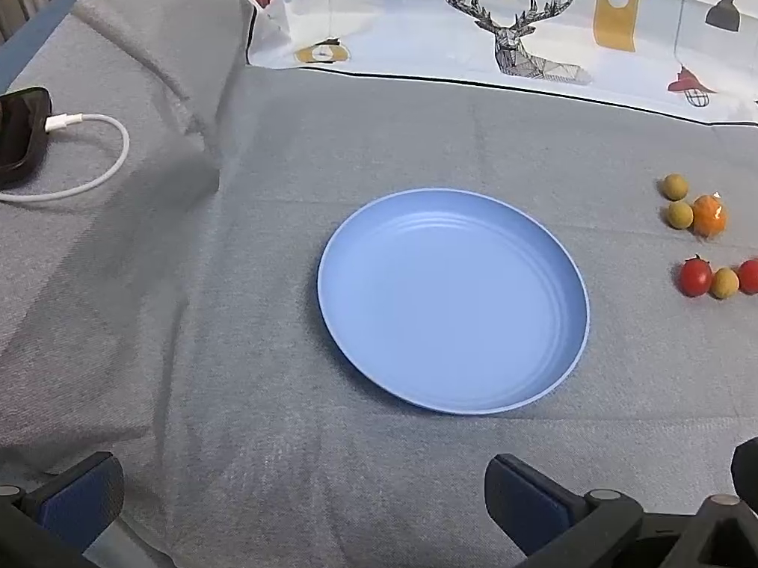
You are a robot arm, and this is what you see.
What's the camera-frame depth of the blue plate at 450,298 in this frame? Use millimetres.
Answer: 395 millimetres
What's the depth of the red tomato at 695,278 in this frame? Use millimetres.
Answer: 382 millimetres
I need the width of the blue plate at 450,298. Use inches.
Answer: 7.7 inches
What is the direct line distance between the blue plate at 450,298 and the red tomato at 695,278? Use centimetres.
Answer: 22.1 centimetres
